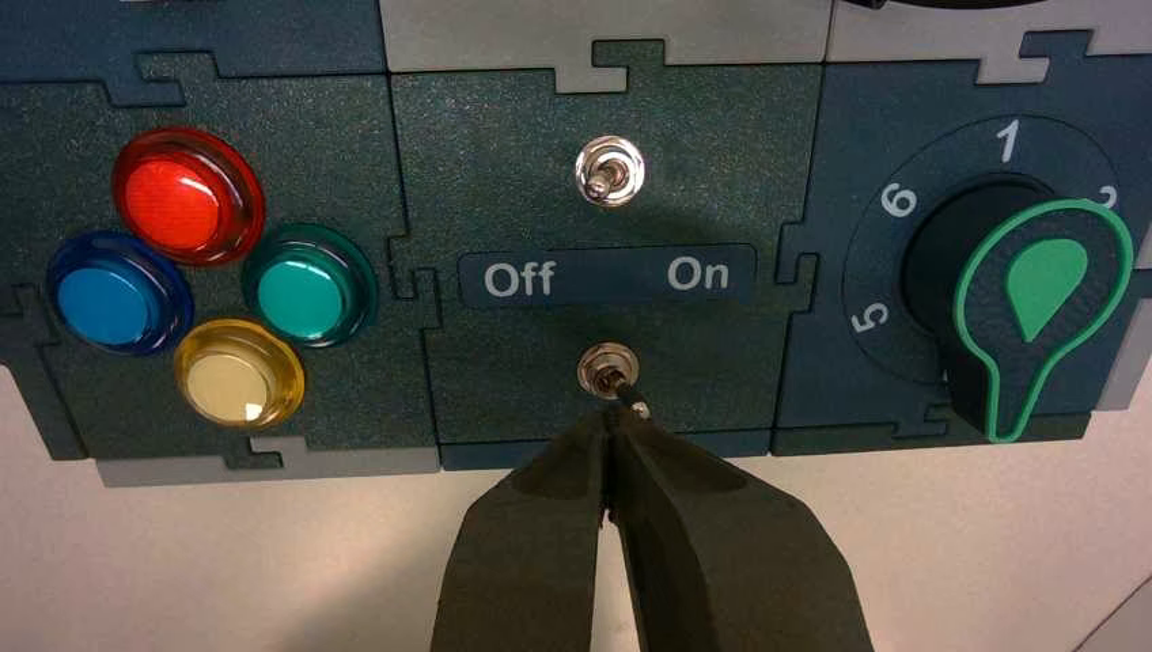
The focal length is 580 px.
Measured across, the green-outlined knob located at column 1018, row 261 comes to 0.046 m.
